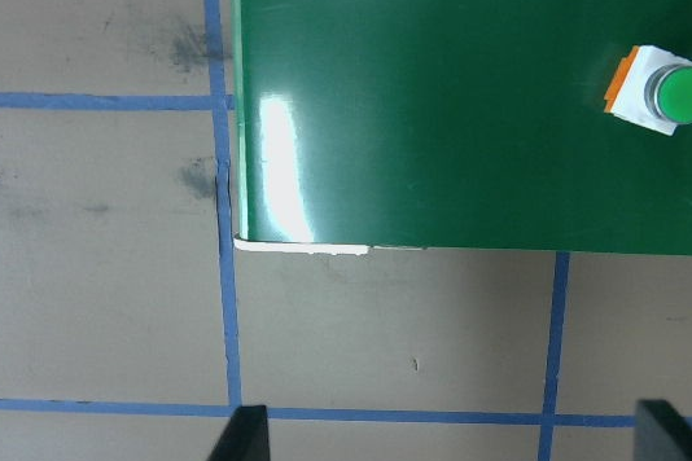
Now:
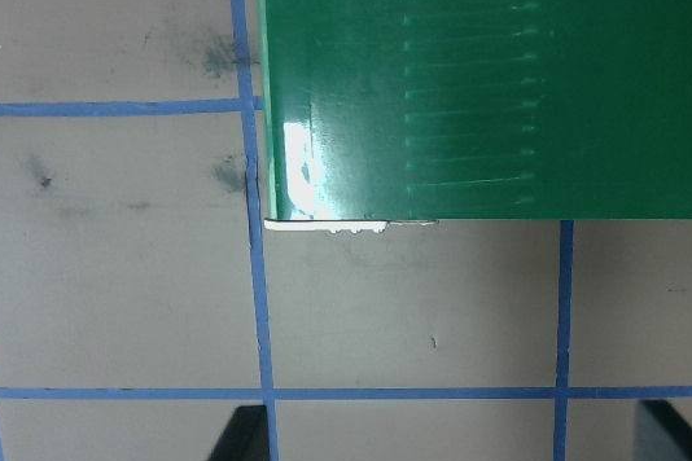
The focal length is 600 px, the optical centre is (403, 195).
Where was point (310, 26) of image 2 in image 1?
[291, 26]
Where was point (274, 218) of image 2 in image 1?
[245, 237]
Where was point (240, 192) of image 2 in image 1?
[209, 198]
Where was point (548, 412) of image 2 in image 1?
[533, 438]
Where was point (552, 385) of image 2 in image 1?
[538, 411]
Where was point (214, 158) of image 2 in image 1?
[182, 161]
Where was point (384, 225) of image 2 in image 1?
[367, 250]
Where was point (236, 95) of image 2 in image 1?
[207, 92]
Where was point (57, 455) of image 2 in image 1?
out of view
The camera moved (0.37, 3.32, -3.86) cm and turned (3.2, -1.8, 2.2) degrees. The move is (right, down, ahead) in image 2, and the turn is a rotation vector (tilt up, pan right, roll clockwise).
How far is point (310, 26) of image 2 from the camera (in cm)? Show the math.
In image 1: (291, 26)
Lens distortion: small
Without the rotation = (291, 26) rotated by (-3.2, 1.8, -2.2) degrees = (306, 66)
Disparity in y = 66 - 26 = 40 px
Pixels from centre = 66 - 195 = -129 px
Depth = (focal length · move down - pixels from centre · move ahead) / disparity = (600 · 3.32 - (-129) · (-3.86)) / 40 = (1992 - 497.94) / 40 = 1494.06 / 40 = 37.4 cm
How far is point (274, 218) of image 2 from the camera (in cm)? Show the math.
In image 1: (245, 237)
Lens distortion: small
Without the rotation = (245, 237) rotated by (-3.2, 1.8, -2.2) degrees = (267, 276)
Disparity in y = 276 - 218 = 58 px
Pixels from centre = 276 - 195 = 81 px
Depth = (focal length · move down - pixels from centre · move ahead) / disparity = (600 · 3.32 - 81 · (-3.86)) / 58 = (1992 - (-312.66)) / 58 = 2304.66 / 58 = 39.7 cm
